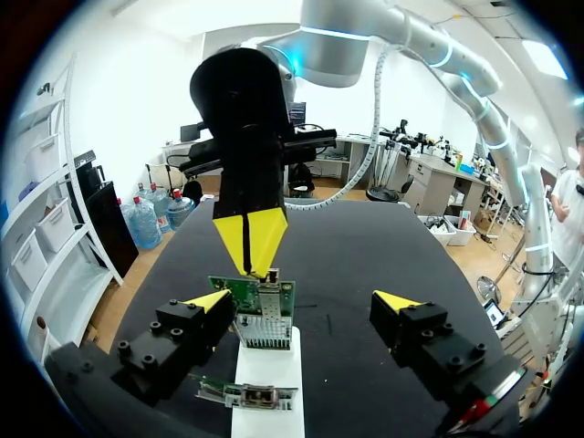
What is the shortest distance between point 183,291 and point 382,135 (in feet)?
8.00

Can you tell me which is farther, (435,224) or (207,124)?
(435,224)

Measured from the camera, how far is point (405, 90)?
205.8 cm

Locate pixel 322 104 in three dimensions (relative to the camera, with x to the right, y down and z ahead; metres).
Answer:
(0.304, -1.672, 2.326)

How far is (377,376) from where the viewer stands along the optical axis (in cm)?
17.5

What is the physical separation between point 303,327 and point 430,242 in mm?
392

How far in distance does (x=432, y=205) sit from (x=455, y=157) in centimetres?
125.7

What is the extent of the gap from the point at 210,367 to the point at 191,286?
15.3 cm

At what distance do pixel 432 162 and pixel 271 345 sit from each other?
7.262 ft

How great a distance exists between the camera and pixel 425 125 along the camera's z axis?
225.7 cm

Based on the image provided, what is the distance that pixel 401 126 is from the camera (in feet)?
5.79

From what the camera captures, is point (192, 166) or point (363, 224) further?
point (363, 224)

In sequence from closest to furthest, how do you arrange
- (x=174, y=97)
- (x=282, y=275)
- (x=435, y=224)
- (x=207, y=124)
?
(x=207, y=124) < (x=282, y=275) < (x=435, y=224) < (x=174, y=97)

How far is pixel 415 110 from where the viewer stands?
7.161ft

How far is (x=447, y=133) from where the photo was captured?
7.337ft

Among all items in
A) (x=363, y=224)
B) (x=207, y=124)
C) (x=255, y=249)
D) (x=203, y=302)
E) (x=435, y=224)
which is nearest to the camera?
(x=203, y=302)

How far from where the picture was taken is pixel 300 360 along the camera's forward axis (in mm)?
199

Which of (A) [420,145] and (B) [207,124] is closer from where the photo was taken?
(B) [207,124]

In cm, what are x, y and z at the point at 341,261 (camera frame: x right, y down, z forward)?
(7.9, 7.5, 36.4)

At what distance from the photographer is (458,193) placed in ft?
5.36

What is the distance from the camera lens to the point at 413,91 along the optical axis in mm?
2035

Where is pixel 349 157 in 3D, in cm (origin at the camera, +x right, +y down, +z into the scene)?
(65.5, -89.6, 245.7)

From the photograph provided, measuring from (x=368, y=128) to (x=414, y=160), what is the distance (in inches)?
43.25
